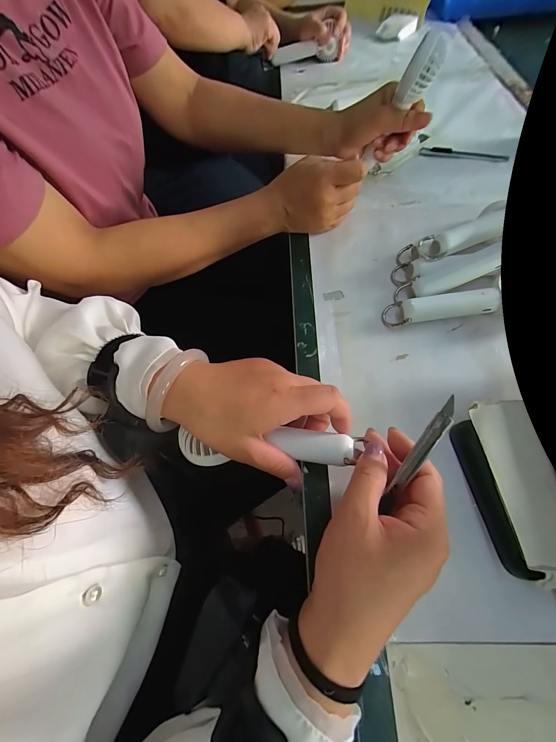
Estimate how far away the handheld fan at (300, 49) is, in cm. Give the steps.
Edges: (270, 60), (337, 47)
Actual span across the view ≈ 13.5 cm
Span in pixels = √((337 − 270)² + (60 − 47)²) = 68 px
Focal length ≈ 310 px
Distance from the camera = focal length × actual span / span in pixels = 310 × 13.5 / 68 = 61.5 cm
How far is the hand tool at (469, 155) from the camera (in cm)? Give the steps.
Edges: (419, 150), (509, 158)
Actual span across the view ≈ 13.5 cm
Span in pixels = √((509 − 419)² + (158 − 150)²) = 90 px
Distance from the camera = focal length × actual span / span in pixels = 310 × 13.5 / 90 = 46.5 cm
